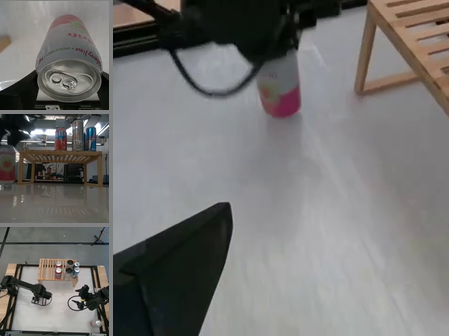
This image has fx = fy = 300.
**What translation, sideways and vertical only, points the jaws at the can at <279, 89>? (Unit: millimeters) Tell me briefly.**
I'd say 66 mm to the left and 7 mm up.

